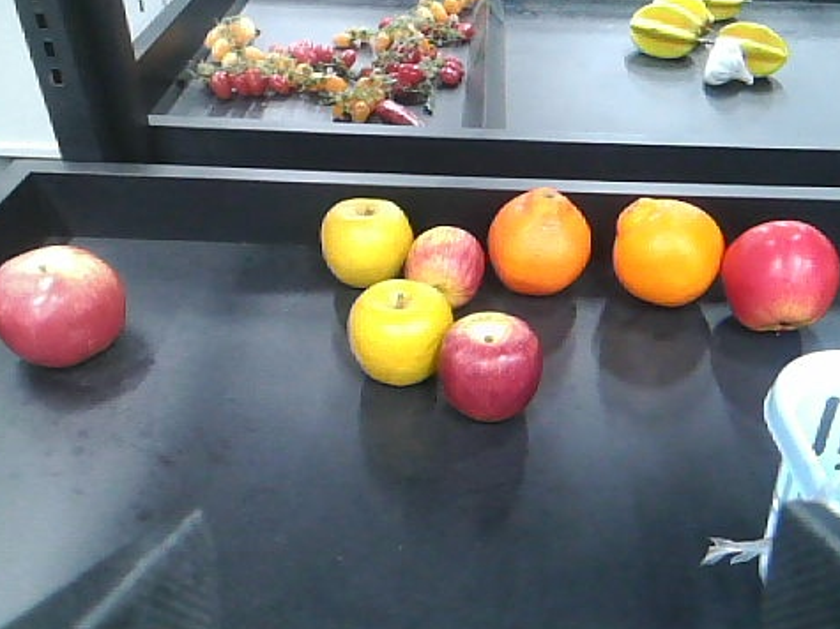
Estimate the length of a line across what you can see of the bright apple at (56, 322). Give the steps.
Real size ≈ 8.9 cm
Endpoints: (56, 246), (56, 366)
Apparent size = 366 − 246 = 120 px
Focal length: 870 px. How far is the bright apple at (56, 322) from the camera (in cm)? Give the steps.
Distance = focal length × real size ÷ apparent size = 870 × 8.9 ÷ 120 = 64.5 cm
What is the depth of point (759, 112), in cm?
110.3
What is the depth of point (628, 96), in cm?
113.2
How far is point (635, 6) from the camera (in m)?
1.415
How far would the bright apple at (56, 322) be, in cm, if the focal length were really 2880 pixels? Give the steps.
Distance = focal length × real size ÷ apparent size = 2880 × 8.9 ÷ 120 = 213.6 cm
